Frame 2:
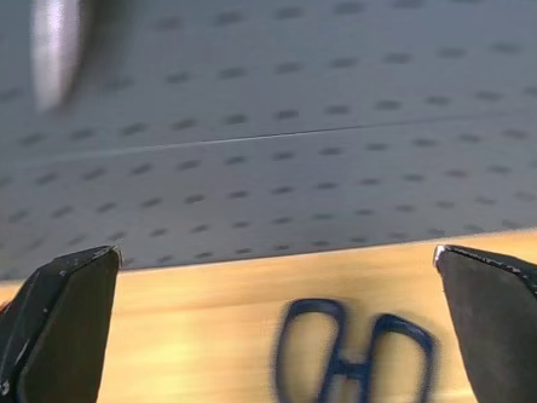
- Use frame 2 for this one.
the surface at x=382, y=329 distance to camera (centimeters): 25.7
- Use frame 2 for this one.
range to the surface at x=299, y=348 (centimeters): 25.4
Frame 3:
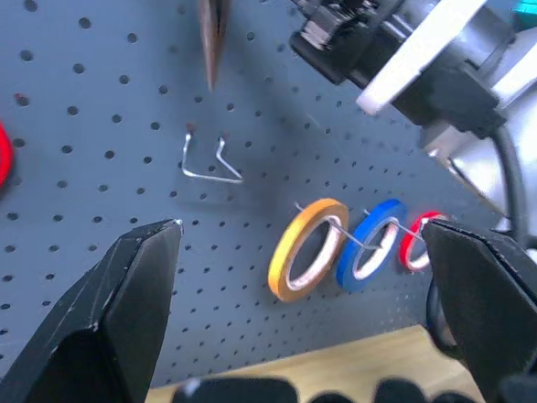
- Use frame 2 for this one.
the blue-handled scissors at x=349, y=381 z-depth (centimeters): 23.9
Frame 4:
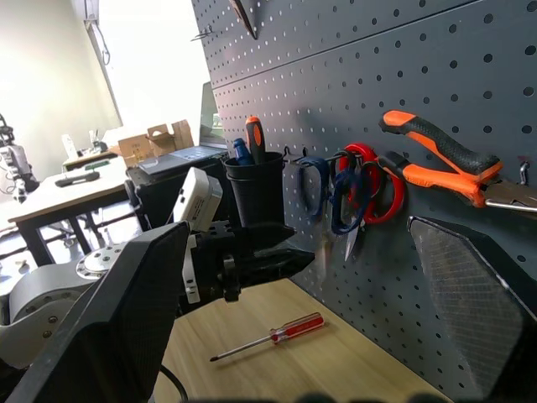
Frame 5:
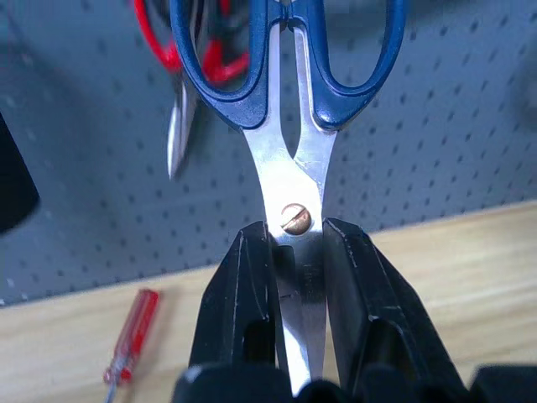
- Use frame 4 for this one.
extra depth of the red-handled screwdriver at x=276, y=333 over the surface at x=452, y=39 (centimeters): 26.5
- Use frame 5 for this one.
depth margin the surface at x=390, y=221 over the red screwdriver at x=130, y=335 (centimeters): 7.5
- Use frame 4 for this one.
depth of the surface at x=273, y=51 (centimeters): 43.7
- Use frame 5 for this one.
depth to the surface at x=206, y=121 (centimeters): 25.7
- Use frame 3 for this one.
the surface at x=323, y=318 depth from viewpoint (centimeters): 45.6
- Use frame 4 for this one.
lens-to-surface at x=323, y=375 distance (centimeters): 42.0
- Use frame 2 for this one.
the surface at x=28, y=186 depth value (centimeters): 24.1
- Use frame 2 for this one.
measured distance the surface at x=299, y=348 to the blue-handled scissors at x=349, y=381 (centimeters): 3.1
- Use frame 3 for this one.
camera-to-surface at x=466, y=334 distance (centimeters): 8.4
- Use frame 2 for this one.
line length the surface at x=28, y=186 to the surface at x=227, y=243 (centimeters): 11.6
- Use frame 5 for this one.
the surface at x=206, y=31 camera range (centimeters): 20.6
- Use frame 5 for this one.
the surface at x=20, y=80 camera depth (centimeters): 21.9
